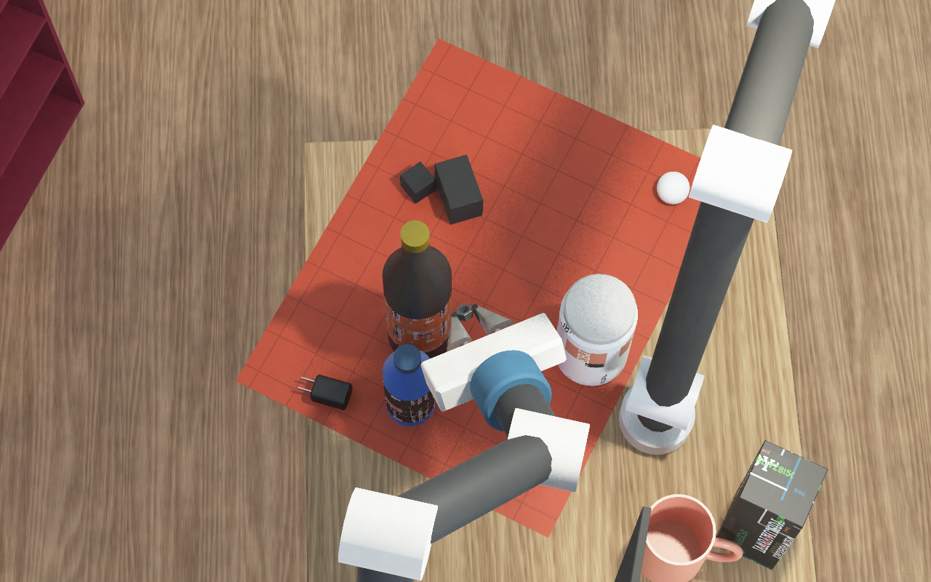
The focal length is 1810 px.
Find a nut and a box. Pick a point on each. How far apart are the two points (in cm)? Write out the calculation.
Nut: at (462, 313), depth ≈ 185.1 cm
Box: at (458, 189), depth ≈ 216.5 cm
Offset in the image plane ≈ 14.5 cm
Depth offset = 216.5 - 185.1 = 31.4 cm
Straight-line distance = √(offset in the image plane² + depth offset²) = √(14.5² + 31.4²) = 34.6 cm
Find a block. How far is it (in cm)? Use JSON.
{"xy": [417, 182], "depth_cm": 218.5}
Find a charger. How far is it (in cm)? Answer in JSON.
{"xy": [329, 391], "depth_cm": 209.3}
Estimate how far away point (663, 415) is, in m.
1.992
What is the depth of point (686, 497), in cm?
196.7
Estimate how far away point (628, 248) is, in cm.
218.8
